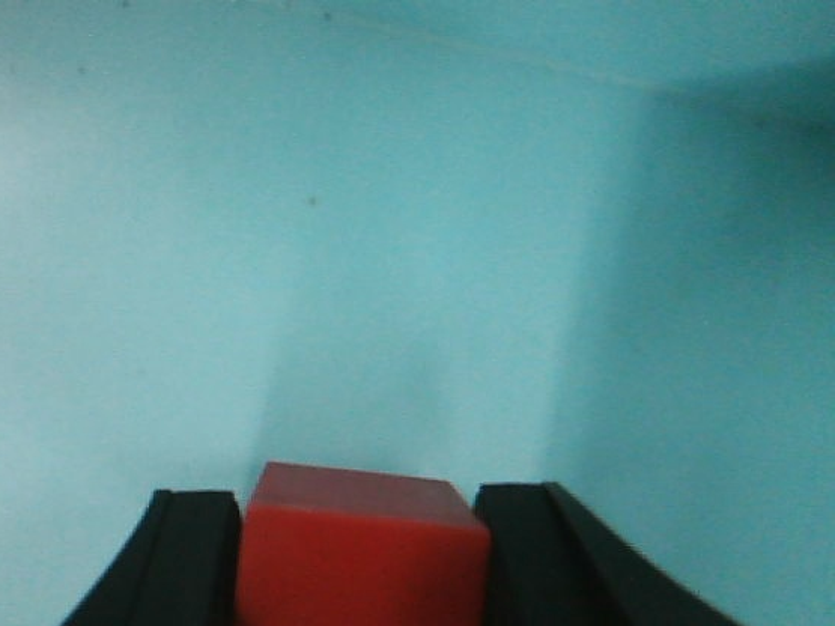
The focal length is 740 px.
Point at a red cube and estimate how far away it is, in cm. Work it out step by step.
Location: (361, 578)
Edges: (236, 590), (480, 615)
Size in the image = sqrt((480 - 236)^2 + (615 - 590)^2) = 245 px
Real size ≈ 3.3 cm
Depth = focal length * real size / size in the image = 740 * 3.3 / 245 = 10.0 cm
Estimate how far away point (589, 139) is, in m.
0.158
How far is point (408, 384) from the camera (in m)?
0.154
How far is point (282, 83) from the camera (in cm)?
15.3
